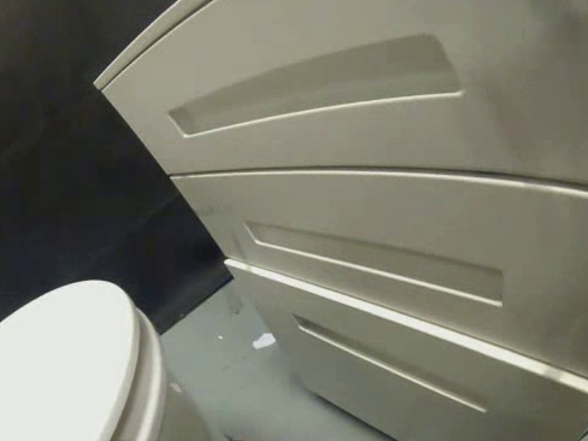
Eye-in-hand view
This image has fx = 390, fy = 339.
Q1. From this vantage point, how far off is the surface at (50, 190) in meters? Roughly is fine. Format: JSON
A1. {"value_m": 0.68}

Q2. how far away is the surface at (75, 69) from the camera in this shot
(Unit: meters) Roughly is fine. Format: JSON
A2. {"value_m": 0.65}

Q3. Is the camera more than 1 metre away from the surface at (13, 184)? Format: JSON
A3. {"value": false}

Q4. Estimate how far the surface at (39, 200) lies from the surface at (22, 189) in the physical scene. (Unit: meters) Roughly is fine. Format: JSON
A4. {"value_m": 0.05}

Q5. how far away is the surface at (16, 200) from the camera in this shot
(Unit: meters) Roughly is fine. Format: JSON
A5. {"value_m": 0.64}

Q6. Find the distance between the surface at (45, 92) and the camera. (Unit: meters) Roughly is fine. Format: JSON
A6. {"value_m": 0.63}

